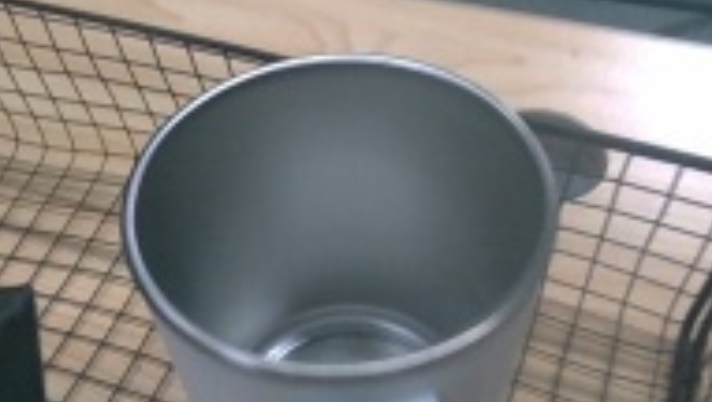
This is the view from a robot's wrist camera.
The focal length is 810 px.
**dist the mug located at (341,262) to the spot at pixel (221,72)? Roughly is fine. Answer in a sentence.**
They're about 15 cm apart.

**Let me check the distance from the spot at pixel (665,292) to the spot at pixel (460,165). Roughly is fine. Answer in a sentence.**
The distance is about 11 cm.

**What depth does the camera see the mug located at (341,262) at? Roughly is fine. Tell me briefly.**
Estimated at 23 cm.

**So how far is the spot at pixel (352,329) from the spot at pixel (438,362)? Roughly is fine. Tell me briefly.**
12 cm or so.

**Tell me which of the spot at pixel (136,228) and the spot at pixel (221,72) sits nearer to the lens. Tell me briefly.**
Looks like the spot at pixel (136,228).

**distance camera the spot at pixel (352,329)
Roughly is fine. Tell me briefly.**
25 cm, roughly.

